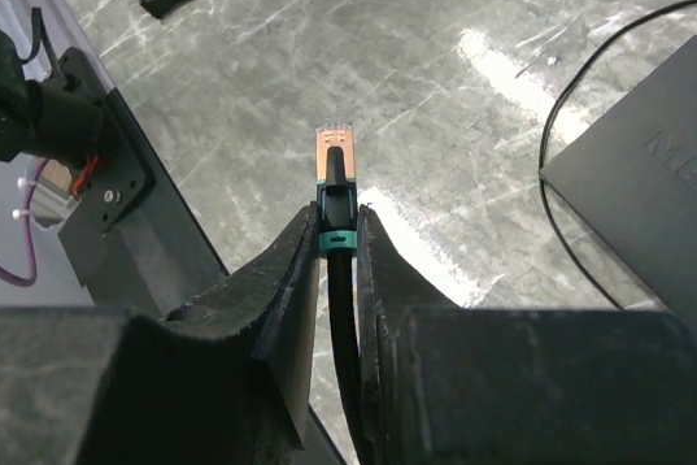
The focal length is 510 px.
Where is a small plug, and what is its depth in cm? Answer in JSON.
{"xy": [157, 0], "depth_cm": 44.6}
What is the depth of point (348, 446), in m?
0.306
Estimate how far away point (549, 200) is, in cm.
28.1
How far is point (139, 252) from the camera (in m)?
0.415
